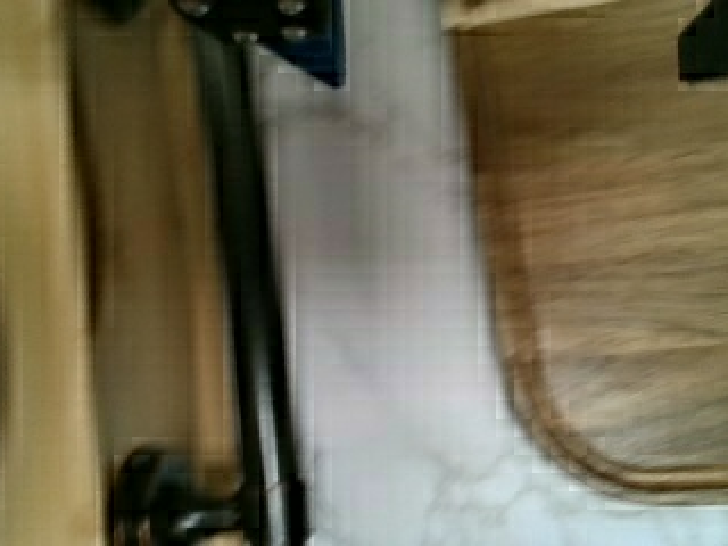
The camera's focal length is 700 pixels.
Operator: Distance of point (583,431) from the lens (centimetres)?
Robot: 29.8 cm
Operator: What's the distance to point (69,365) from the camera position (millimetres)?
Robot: 213 mm
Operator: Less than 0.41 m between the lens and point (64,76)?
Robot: Yes
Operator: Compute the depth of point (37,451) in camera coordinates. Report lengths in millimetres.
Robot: 209 mm
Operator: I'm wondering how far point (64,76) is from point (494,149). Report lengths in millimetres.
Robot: 182 mm
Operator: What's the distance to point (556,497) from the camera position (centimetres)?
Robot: 31.1 cm
